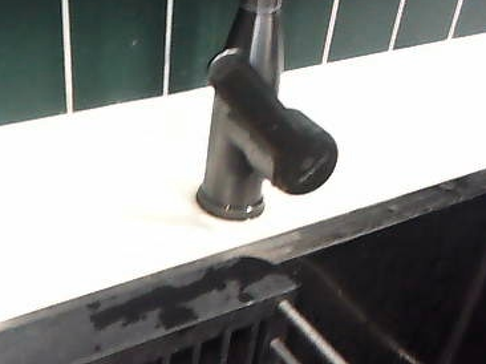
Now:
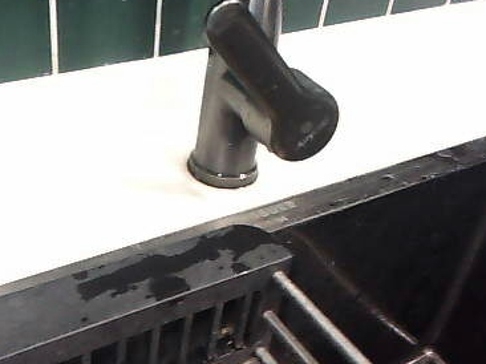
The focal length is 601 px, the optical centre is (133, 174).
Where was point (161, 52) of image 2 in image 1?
[170, 90]
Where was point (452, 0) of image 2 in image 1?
[454, 35]
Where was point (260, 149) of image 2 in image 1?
[266, 183]
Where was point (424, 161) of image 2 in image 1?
[426, 193]
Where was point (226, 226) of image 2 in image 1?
[233, 258]
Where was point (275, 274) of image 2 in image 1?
[280, 304]
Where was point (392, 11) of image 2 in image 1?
[394, 46]
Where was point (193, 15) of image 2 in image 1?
[199, 56]
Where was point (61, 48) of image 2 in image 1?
[76, 89]
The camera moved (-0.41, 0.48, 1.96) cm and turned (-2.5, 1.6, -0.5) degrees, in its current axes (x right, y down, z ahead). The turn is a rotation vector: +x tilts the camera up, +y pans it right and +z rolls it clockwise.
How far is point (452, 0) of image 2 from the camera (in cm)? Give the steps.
Same point in image 1: (454, 35)
Lens distortion: small
Without the rotation = (454, 35) rotated by (2.5, -1.6, 0.5) degrees = (437, 12)
Shift in x = 437 - 452 = -15 px
Pixels from centre = 437 - 133 = 304 px
Depth = (focal length * move right - pixels from centre * move ahead) / shift = (601 * (-0.41) - 304 * 1.96) / (-15) = (-246.41 - 595.84) / (-15) = -842.25 / (-15) = 56.1 cm
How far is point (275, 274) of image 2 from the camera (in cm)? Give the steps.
Same point in image 1: (280, 304)
Lens distortion: small
Without the rotation = (280, 304) rotated by (2.5, -1.6, 0.5) degrees = (260, 277)
Shift in x = 260 - 275 = -15 px
Pixels from centre = 260 - 133 = 127 px
Depth = (focal length * move right - pixels from centre * move ahead) / shift = (601 * (-0.41) - 127 * 1.96) / (-15) = (-246.41 - 248.92) / (-15) = -495.33 / (-15) = 33.0 cm
